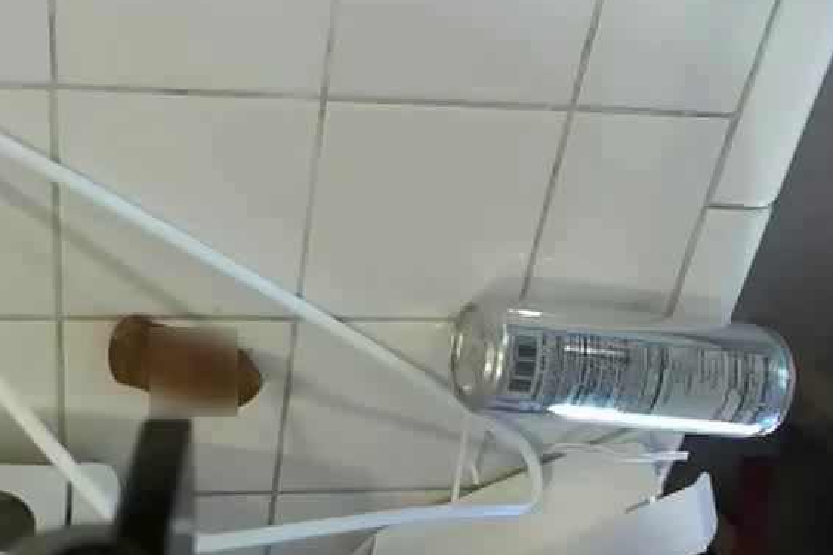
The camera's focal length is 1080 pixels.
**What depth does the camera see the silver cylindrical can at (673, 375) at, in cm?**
52.2

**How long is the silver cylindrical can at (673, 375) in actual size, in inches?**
6.7

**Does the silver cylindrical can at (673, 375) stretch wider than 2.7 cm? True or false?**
True

